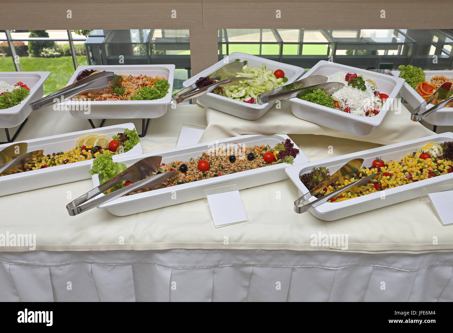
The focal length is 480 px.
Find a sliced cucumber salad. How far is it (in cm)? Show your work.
Pixel: (254, 83)
Opposite edges: (219, 94), (284, 72)
Size in the image = sqrt((284 - 219)^2 + (94 - 72)^2) = 69 px
Real size: about 19.9 cm
Distance from the camera = focal length * real size / size in the image = 480 * 19.9 / 69 = 138.4 cm
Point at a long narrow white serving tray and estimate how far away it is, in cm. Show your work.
Pixel: (199, 185)
Opposite edges: (99, 206), (300, 152)
Size in the image = sqrt((300 - 99)^2 + (206 - 152)^2) = 208 px
Real size: about 50.1 cm
Distance from the camera = focal length * real size / size in the image = 480 * 50.1 / 208 = 115.6 cm
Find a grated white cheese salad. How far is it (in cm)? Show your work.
Pixel: (357, 95)
Opposite edges: (327, 79), (380, 108)
Size in the image = sqrt((380 - 327)^2 + (108 - 79)^2) = 60 px
Real size: about 16.2 cm
Distance from the camera = focal length * real size / size in the image = 480 * 16.2 / 60 = 129.6 cm
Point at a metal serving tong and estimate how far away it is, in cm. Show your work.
Pixel: (128, 174)
Opposite edges: (67, 209), (177, 171)
Size in the image = sqrt((177 - 67)^2 + (209 - 171)^2) = 116 px
Real size: about 27.0 cm
Distance from the camera = focal length * real size / size in the image = 480 * 27.0 / 116 = 111.7 cm
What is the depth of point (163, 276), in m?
1.138
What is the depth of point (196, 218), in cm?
112.6
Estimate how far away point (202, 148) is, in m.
1.271
